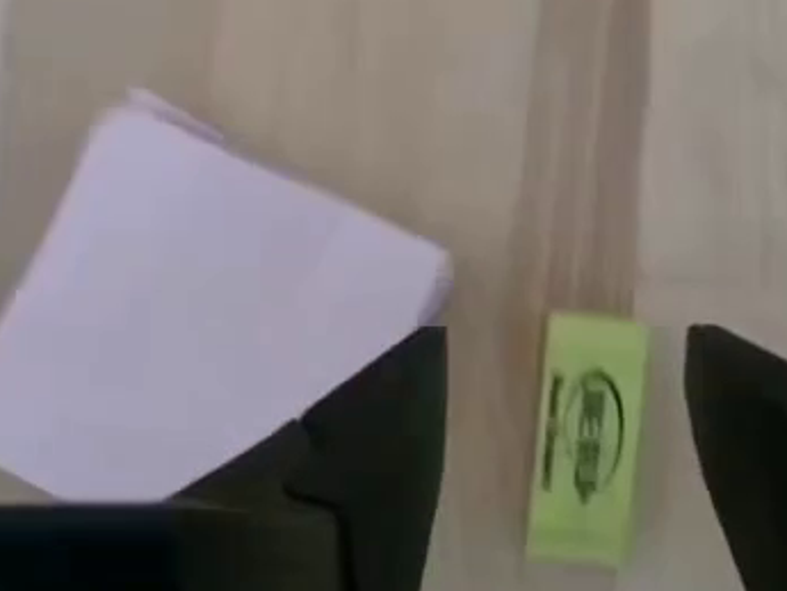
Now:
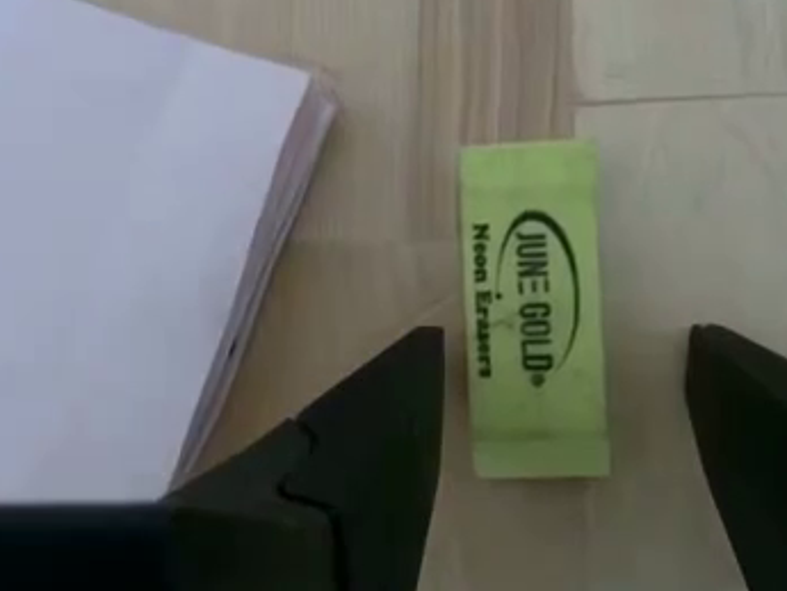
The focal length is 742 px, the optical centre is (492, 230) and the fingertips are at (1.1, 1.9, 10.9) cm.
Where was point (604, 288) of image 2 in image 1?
[641, 434]
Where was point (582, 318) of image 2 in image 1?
[622, 458]
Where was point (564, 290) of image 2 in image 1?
[612, 436]
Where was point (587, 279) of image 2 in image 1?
[630, 428]
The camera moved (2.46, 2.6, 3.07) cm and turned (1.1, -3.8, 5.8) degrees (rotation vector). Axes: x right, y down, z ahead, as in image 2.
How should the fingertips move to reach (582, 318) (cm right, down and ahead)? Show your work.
Match in image 1: (622, 458)
Lens distortion: small
Corrected for the turn = (622, 458) rotated by (-1.1, 3.8, -5.8) degrees = (698, 460)
Disparity in y = 460 - 318 = 142 px
Pixels from centre = 460 - 230 = 230 px
Depth = (focal length * move down - pixels from centre * move ahead) / disparity = (742 * 2.6 - 230 * 3.07) / 142 = (1929.2 - 706.1) / 142 = 1223.1 / 142 = 8.6 cm
Right of the camera = (x - centre x) * depth / focal length = (582 - 492) * 8.6 / 742 = 1.0 cm
Down from the camera = (y - centre y) * depth / focal length = (318 - 230) * 8.6 / 742 = 1.0 cm
From the fingertips = (right, down, depth) - fingertips = (1.0, 1.0, 8.6) - (1.1, 1.9, 10.9) = (-0.1, -0.9, -2.3) cm
Between the fingers? maybe
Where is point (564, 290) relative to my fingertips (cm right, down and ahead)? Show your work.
Match in image 1: (612, 436)
Lens distortion: small
Corrected for the turn = (612, 436) rotated by (-1.1, 3.8, -5.8) degrees = (685, 438)
Disparity in y = 438 - 290 = 148 px
Pixels from centre = 438 - 230 = 208 px
Depth = (focal length * move down - pixels from centre * move ahead) / disparity = (742 * 2.6 - 208 * 3.07) / 148 = (1929.2 - 638.56) / 148 = 1290.64 / 148 = 8.7 cm
Right of the camera = (x - centre x) * depth / focal length = (564 - 492) * 8.7 / 742 = 0.8 cm
Down from the camera = (y - centre y) * depth / focal length = (290 - 230) * 8.7 / 742 = 0.7 cm
From the fingertips = (right, down, depth) - fingertips = (0.8, 0.7, 8.7) - (1.1, 1.9, 10.9) = (-0.3, -1.2, -2.2) cm
Between the fingers? no
